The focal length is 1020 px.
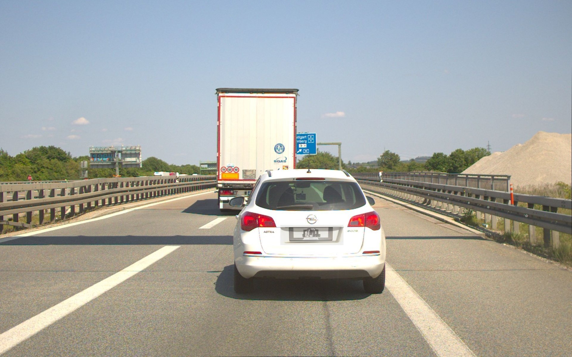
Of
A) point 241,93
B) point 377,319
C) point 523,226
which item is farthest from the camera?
point 241,93

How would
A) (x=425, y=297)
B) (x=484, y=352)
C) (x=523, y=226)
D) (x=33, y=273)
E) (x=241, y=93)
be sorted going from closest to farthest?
(x=484, y=352) → (x=425, y=297) → (x=33, y=273) → (x=523, y=226) → (x=241, y=93)

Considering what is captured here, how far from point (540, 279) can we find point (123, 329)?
633 centimetres

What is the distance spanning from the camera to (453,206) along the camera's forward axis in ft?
112

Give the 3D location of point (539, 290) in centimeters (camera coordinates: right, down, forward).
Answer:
(311, 139, 1240)

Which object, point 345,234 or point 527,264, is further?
point 527,264

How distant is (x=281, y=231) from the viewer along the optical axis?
10.6m

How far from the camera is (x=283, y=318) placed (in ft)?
33.6

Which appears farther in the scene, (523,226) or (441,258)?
(523,226)

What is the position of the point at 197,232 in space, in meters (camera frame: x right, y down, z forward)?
(-1.99, 1.31, 23.35)

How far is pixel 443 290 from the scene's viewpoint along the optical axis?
12351mm

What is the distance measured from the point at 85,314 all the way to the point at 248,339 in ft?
7.44

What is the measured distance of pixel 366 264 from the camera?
1057cm

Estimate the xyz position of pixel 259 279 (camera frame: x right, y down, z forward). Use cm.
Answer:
(-25, 109, 1067)

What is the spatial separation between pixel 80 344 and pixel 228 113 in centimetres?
2364

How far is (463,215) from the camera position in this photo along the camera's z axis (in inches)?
1113

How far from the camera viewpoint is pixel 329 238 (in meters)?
10.8

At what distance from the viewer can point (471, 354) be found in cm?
815

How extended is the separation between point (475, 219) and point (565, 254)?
11154mm

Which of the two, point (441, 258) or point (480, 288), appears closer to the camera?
point (480, 288)

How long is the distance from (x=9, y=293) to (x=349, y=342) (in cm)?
516

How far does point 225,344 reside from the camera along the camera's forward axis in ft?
28.4

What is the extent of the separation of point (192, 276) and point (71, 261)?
3085 mm
